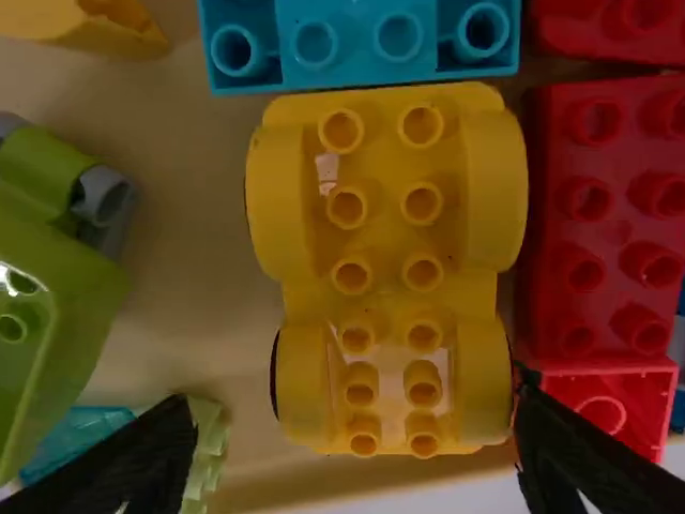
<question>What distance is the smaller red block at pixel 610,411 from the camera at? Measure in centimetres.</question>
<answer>10.4</answer>
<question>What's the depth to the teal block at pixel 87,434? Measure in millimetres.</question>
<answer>141</answer>
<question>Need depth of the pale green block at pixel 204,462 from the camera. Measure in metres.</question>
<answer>0.122</answer>
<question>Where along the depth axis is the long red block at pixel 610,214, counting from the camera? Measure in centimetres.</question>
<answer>8.9</answer>
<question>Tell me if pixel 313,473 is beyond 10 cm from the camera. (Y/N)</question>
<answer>Y</answer>
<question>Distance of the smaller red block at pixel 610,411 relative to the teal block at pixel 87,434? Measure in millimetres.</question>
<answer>161</answer>
